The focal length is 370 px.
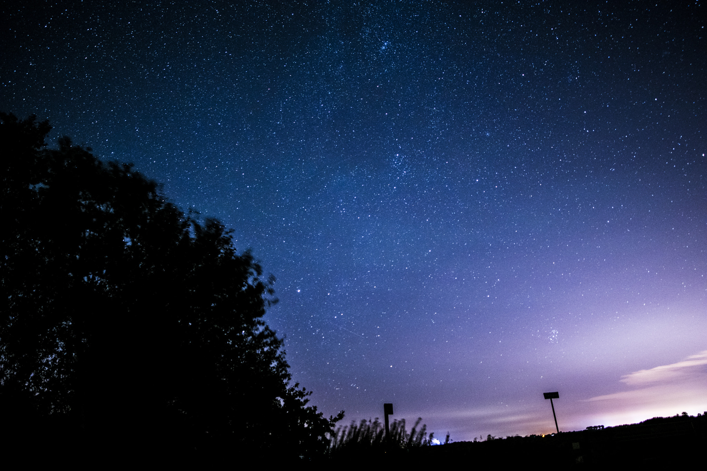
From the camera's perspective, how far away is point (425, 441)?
4141 mm

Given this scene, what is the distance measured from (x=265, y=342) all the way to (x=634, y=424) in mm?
36247

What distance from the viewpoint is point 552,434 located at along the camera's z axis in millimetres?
25016

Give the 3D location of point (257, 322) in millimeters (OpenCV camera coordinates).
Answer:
(-3611, 3280, 13852)

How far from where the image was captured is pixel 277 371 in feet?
48.1

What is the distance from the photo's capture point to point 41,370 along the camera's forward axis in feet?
32.9

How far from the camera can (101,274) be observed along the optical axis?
1077 cm

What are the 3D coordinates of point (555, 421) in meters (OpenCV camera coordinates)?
(11.03, 10.16, 20.09)

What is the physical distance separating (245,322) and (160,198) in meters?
5.18

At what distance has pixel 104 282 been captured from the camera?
10.8 metres

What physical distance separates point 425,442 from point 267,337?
11263mm

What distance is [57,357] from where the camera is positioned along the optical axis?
33.3 ft

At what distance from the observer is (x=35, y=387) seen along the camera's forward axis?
9914mm

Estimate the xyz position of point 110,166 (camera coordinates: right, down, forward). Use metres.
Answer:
(-7.79, -2.22, 11.84)

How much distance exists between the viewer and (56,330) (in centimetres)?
1016

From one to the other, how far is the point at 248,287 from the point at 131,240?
397 cm
